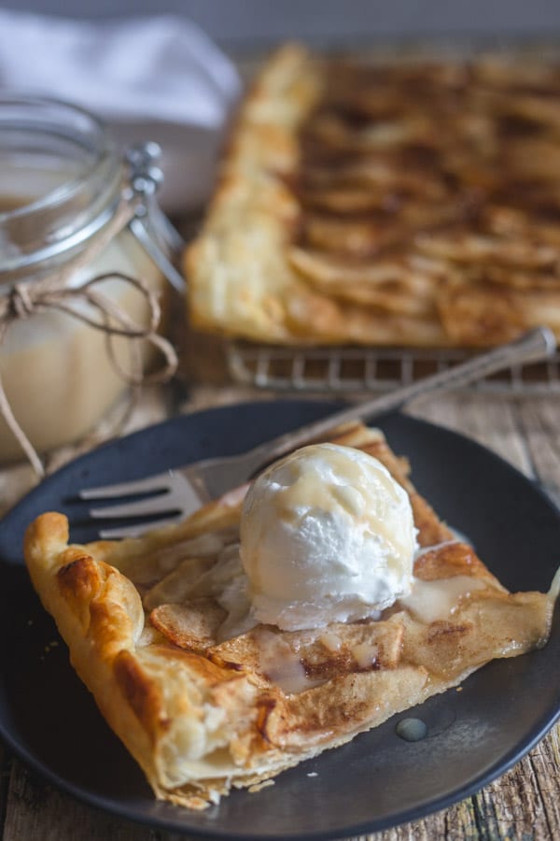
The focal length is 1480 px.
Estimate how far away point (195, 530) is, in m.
0.453
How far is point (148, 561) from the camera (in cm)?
44.2
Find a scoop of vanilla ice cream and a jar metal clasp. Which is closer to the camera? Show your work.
Scoop of vanilla ice cream: pixel (325, 539), depth ≈ 40.5 cm
Jar metal clasp: pixel (152, 212), depth ≈ 57.4 cm
Depths: 40.5 < 57.4
Answer: scoop of vanilla ice cream
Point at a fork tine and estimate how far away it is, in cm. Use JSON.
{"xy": [128, 488], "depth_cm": 47.8}
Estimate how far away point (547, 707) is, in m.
0.385
